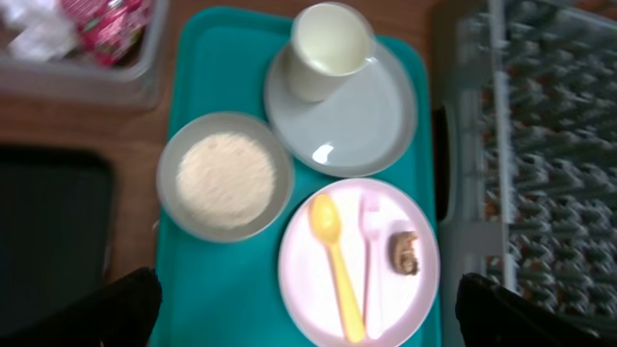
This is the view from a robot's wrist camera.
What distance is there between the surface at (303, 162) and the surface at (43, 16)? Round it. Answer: ~11 inches
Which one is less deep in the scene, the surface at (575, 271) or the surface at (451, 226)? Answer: the surface at (451, 226)
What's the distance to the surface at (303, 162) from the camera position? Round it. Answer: ~13 inches
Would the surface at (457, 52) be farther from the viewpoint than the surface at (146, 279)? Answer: yes
